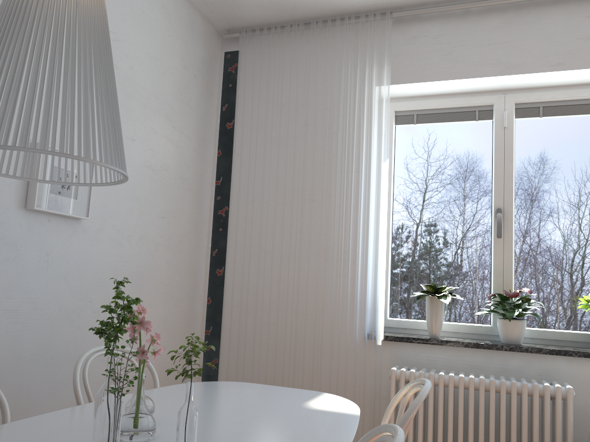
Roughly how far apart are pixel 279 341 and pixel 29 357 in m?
1.43

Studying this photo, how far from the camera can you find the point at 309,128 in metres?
3.19

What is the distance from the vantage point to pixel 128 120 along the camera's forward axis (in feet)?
8.66

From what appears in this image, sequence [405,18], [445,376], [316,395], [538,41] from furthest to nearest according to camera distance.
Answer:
[405,18] > [538,41] > [445,376] > [316,395]

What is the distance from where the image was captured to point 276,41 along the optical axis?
10.9 feet

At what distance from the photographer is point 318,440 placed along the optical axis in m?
1.40

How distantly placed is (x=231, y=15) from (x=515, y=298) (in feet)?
8.17

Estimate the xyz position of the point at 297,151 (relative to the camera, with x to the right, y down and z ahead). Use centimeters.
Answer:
(2, -49, 319)

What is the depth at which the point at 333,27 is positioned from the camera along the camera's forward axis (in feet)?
10.6

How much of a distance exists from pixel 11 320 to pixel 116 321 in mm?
624

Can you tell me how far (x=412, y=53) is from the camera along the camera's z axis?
3113 mm

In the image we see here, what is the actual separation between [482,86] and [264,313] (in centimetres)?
191

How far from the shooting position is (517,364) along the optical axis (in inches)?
107

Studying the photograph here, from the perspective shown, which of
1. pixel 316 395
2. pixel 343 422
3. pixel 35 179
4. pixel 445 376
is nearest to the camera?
pixel 35 179

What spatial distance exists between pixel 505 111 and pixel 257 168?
155cm

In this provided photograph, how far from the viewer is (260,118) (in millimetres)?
3312

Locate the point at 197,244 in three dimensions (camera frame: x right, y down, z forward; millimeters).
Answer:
(-629, 97, 3310)

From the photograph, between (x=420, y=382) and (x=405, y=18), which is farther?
(x=405, y=18)

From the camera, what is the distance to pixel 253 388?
2047 mm

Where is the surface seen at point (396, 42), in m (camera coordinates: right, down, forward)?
(0.63, -1.16, 3.15)

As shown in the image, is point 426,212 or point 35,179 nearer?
point 35,179

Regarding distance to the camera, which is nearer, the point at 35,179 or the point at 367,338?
the point at 35,179

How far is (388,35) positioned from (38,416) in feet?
8.80
